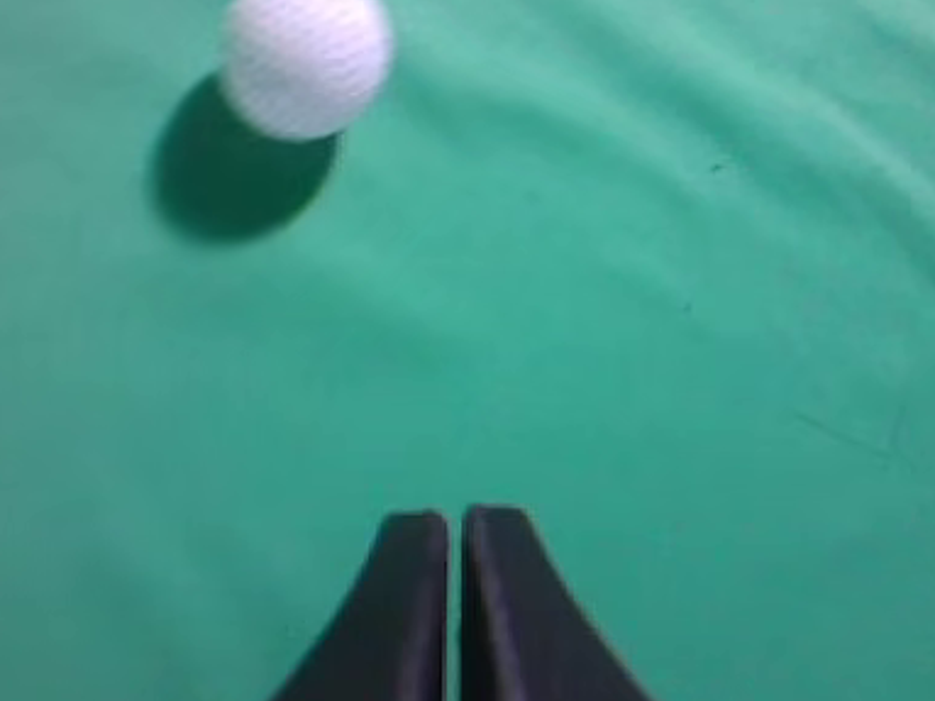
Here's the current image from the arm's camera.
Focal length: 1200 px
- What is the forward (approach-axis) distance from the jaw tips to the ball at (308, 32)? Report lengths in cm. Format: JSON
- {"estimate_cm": 17.4}
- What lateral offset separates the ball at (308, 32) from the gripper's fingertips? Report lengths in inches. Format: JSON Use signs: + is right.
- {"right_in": -1.3}
